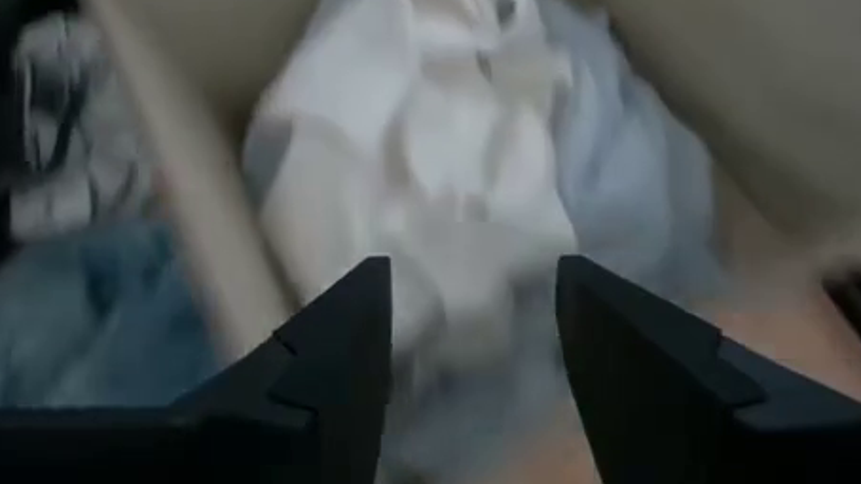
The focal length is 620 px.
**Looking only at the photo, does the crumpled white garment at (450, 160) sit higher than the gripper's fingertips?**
Yes.

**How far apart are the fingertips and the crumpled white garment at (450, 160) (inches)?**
I'd put it at 6.7 inches.

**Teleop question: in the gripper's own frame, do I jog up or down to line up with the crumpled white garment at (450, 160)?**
Move the gripper down.

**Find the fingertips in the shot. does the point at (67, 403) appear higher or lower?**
The point at (67, 403) is lower in the shot.

